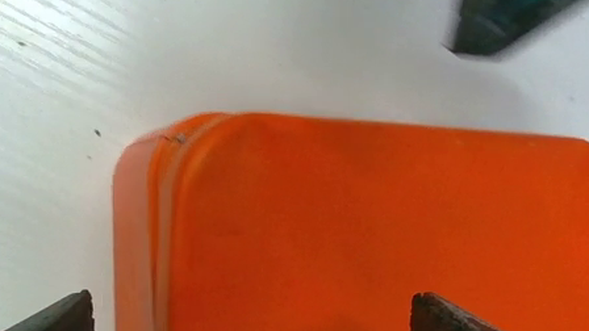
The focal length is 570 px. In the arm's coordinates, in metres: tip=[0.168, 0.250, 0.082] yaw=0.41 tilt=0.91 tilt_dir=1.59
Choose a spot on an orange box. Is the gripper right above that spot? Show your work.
Orange box: pixel (295, 218)
Where the gripper would land: (239, 299)
Offset right in the picture ≈ 0.018 m
Offset up in the picture ≈ 0.022 m
Picture right, in the arm's axes = (cos(yaw), sin(yaw)) = (cos(0.41), sin(0.41)) = (0.917, 0.399)
Picture up, in the arm's axes = (-sin(yaw), cos(yaw)) = (-0.399, 0.917)
Move = offset right * picture right + offset up * picture up = 0.018 * (0.917, 0.399) + 0.022 * (-0.399, 0.917) = (0.008, 0.027) m
Goal = tip + move = (0.168, 0.250) + (0.008, 0.027) = (0.176, 0.277) m
Distance to move = sqrt(0.008^2 + 0.027^2) = 0.028 m
Lined up (within 0.02 m)? 0.028 >= 0.02, so no
